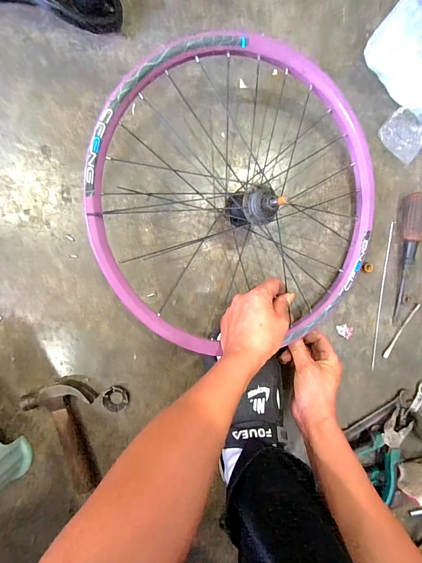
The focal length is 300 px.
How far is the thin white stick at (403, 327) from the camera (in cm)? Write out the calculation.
Opposite edges: (418, 303), (383, 358)
Real size: about 10.9 cm
Apparent size = sqrt((418 - 383)^2 + (358 - 303)^2) = 65 px
Depth = focal length * real size / apparent size = 300 * 10.9 / 65 = 50.3 cm
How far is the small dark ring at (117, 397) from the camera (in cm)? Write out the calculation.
Opposite edges: (101, 398), (130, 398)
Real size: about 4.6 cm
Apparent size = 130 - 101 = 29 px
Depth = focal length * real size / apparent size = 300 * 4.6 / 29 = 47.6 cm
